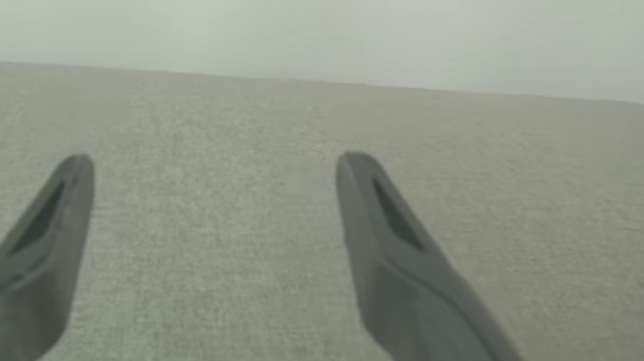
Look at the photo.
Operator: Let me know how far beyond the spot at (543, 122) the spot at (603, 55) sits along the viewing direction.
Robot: 24.7 centimetres
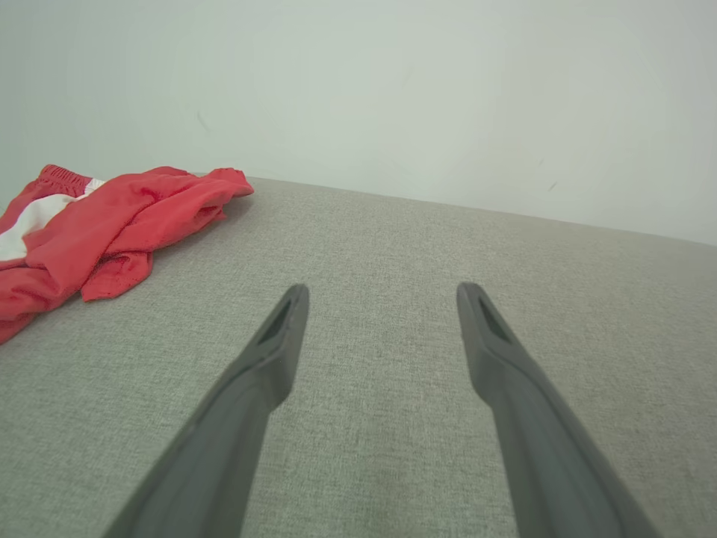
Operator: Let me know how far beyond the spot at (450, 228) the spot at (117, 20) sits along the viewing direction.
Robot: 16.6 centimetres
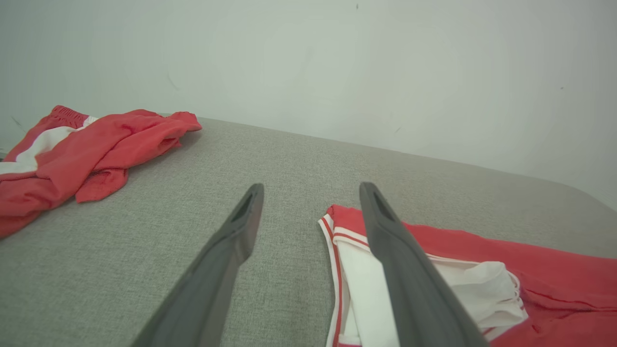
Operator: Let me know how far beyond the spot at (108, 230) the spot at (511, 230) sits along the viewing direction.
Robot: 9.0 centimetres
